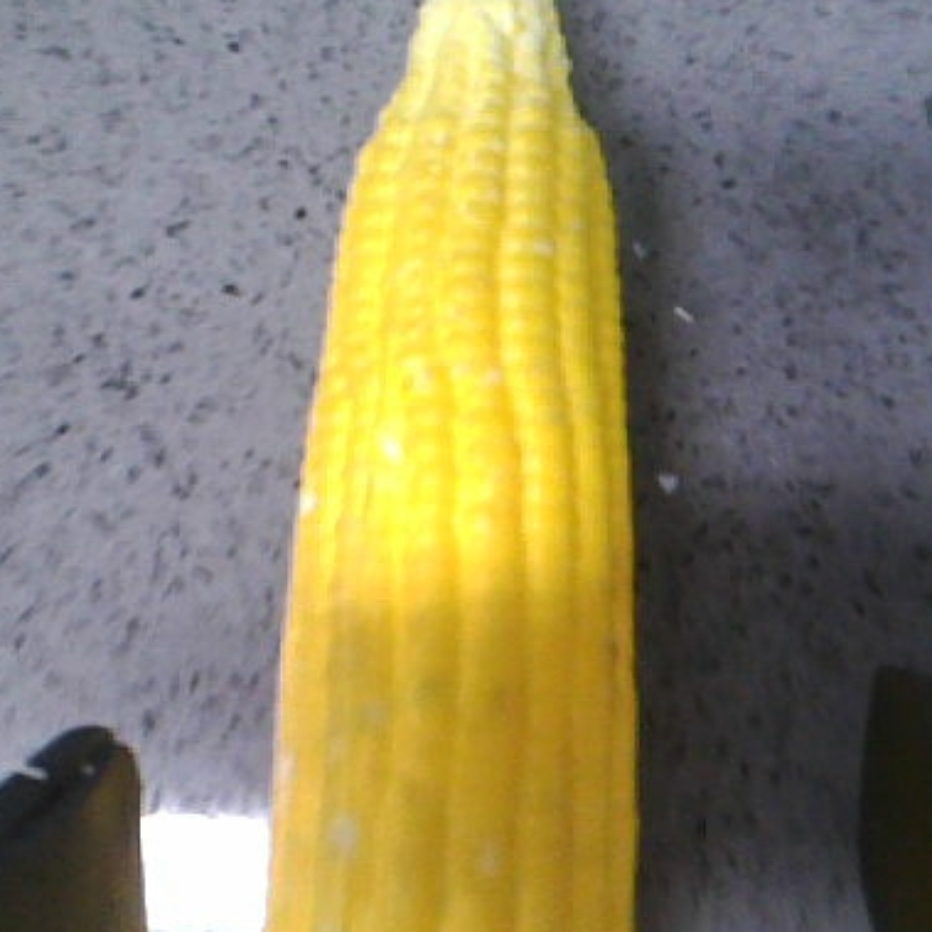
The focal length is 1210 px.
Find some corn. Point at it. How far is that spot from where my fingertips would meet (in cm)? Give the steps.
Where the fingertips would meet: at (517, 808), depth ~ 11.7 cm
Corn: at (453, 854), depth ~ 14.9 cm
Ahead = object depth - fingertip depth = 14.9 - 11.7 = 3.2 cm
Right of the fingertips ~ -0.7 cm
Down from the fingertips ~ 1.5 cm
Distance = sqrt(ahead**2 + right**2 + down**2) = sqrt(3.2**2 + (-0.7)**2 + 1.5**2) = 3.6 cm
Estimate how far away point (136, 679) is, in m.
0.200
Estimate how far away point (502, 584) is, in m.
0.156
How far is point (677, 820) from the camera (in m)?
0.196
